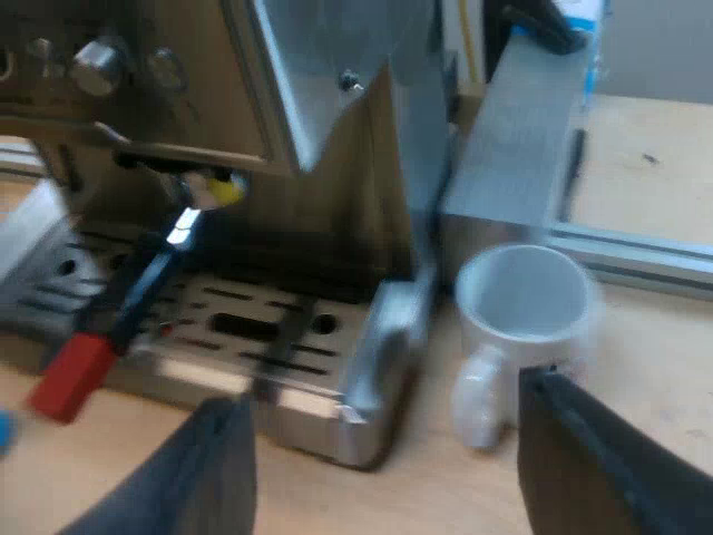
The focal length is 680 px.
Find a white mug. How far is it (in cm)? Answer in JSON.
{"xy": [518, 323], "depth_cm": 48.5}
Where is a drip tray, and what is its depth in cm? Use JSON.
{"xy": [267, 334], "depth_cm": 47.8}
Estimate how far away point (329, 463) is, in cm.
45.9
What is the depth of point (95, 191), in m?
0.552
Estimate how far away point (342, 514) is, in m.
0.433
